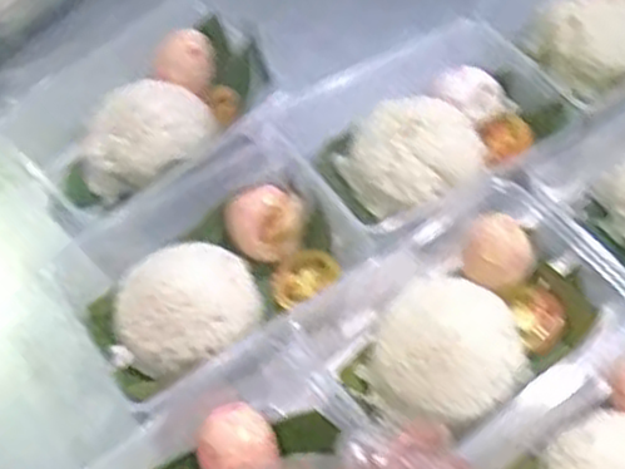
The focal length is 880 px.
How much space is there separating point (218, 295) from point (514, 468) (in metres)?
0.191

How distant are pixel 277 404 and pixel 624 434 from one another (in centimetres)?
19.2

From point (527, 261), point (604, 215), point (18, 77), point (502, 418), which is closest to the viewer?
point (502, 418)

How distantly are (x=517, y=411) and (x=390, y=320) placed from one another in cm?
8.4

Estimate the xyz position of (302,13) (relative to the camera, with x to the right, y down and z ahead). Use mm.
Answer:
(-8, -178, 713)

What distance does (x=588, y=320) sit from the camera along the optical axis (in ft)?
1.707

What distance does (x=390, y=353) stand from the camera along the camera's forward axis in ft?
1.619

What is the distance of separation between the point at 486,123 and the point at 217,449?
281 mm

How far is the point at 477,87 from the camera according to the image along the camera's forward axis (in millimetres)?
594

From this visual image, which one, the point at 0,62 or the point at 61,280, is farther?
the point at 0,62

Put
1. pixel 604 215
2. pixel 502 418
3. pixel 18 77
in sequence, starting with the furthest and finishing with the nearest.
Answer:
1. pixel 18 77
2. pixel 604 215
3. pixel 502 418

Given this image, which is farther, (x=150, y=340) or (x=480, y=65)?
(x=480, y=65)

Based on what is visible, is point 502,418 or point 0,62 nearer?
point 502,418

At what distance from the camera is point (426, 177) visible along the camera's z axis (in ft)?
1.785

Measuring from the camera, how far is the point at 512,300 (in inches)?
21.42

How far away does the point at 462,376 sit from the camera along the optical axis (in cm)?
46.6

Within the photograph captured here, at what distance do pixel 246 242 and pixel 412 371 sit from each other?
5.11 inches

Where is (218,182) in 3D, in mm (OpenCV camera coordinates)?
(-60, -33, 562)

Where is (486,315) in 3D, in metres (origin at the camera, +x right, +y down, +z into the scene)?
(0.095, 0.044, 0.489)

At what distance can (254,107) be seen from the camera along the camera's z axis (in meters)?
0.569

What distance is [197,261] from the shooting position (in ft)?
1.653

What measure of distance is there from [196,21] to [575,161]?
0.926ft

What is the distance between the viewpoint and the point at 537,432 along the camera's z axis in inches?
19.42
